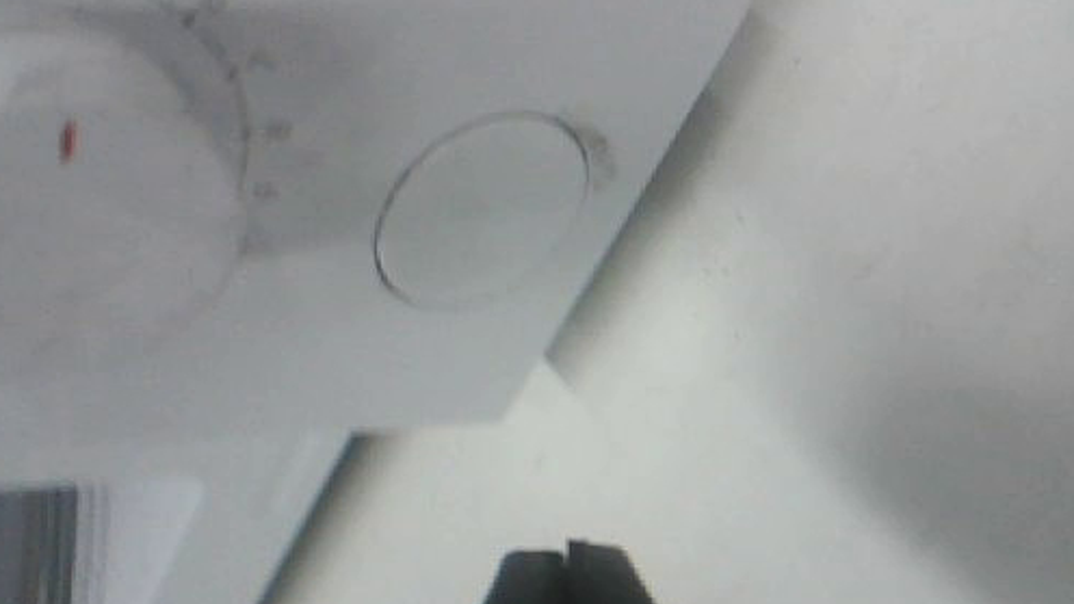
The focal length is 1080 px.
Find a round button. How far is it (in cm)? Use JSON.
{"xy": [496, 208], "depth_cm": 15.5}
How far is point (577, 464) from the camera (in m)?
0.210
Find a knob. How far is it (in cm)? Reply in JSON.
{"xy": [50, 195], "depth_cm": 10.2}
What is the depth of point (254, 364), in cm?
15.1
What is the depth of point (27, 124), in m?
0.097
